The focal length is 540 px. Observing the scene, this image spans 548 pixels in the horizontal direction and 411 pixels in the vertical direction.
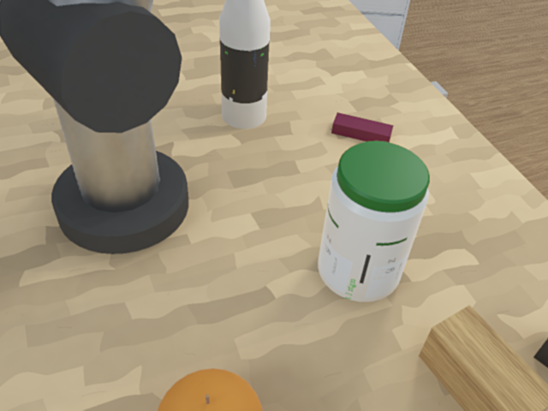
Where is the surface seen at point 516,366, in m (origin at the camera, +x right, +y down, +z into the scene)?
(0.201, 0.133, 0.434)

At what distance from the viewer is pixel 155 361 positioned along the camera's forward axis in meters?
0.480

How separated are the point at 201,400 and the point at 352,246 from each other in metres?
0.182

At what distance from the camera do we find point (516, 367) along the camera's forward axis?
43.3 centimetres

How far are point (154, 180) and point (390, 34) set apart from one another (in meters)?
1.786

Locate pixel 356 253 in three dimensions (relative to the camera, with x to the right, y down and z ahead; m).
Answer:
(0.074, 0.042, 0.478)

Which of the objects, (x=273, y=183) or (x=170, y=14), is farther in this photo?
(x=170, y=14)

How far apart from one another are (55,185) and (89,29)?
0.764 ft

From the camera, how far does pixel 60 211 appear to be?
55.2 centimetres

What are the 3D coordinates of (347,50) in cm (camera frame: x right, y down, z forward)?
(12.0, -25.5, 87.9)

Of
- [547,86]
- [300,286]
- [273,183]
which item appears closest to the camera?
[300,286]

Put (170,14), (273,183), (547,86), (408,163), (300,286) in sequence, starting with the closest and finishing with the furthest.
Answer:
(408,163) < (300,286) < (273,183) < (170,14) < (547,86)

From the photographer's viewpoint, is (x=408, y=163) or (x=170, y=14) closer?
(x=408, y=163)

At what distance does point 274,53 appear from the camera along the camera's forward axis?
0.858 meters

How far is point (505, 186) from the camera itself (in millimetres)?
664

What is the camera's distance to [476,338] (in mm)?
451

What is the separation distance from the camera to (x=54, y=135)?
689 mm

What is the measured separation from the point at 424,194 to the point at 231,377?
0.213 m

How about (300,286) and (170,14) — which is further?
(170,14)

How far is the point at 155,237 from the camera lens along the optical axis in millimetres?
561

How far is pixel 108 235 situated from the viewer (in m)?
0.537

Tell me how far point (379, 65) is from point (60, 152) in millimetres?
490

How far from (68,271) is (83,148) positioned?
0.129 m
